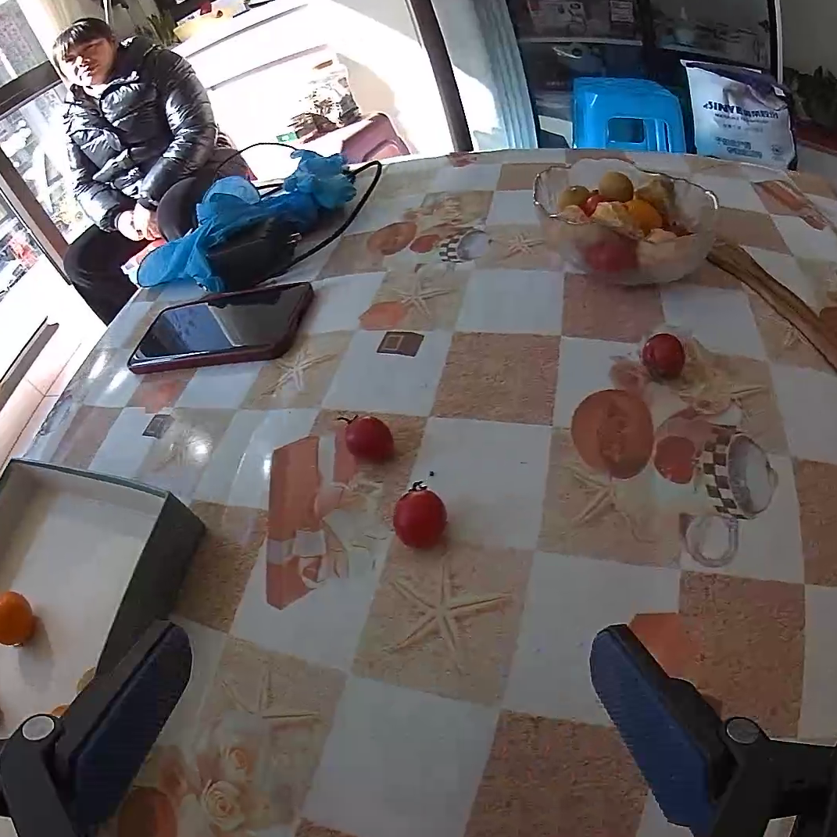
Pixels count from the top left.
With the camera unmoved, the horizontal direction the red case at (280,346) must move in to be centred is right.
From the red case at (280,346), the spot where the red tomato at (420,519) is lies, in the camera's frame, 84mm right, 106mm down and 109mm back.
